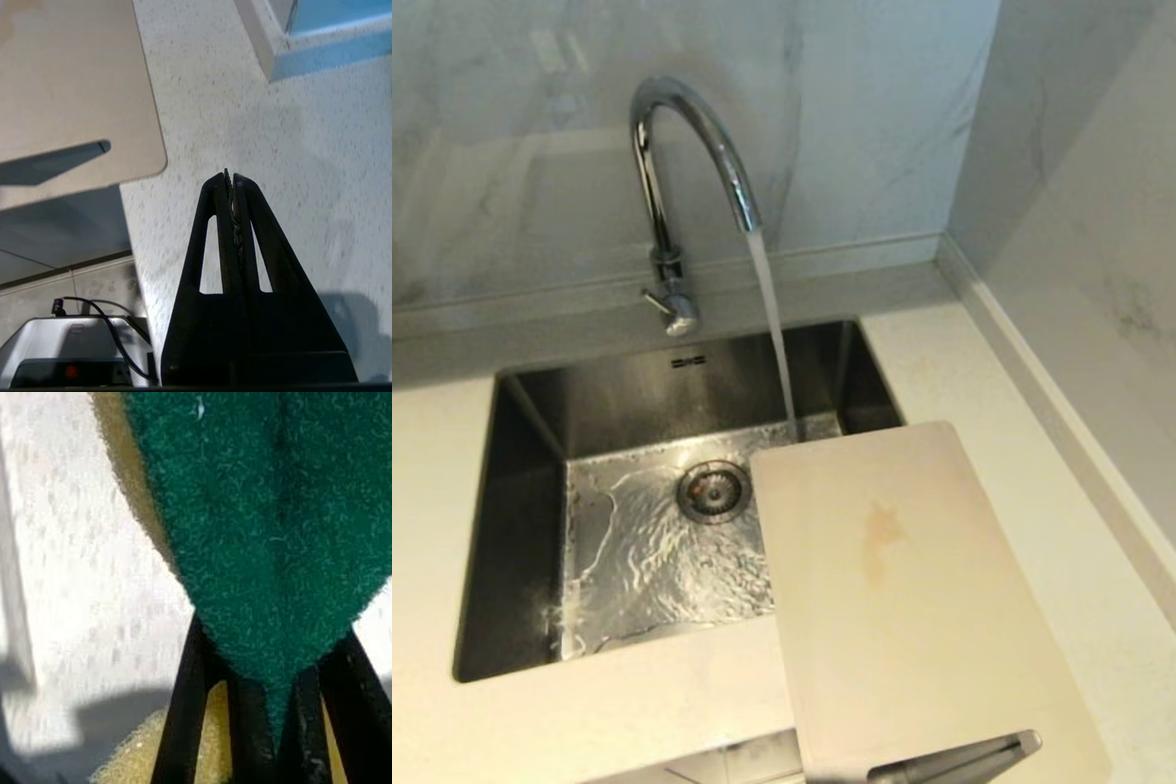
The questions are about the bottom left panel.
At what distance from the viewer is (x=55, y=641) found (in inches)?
12.80

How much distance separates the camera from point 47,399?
1.207ft

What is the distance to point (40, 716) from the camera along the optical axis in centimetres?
31.6

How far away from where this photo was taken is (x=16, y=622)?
0.30 meters

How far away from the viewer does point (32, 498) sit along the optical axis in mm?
350

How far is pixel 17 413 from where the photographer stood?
1.198 ft
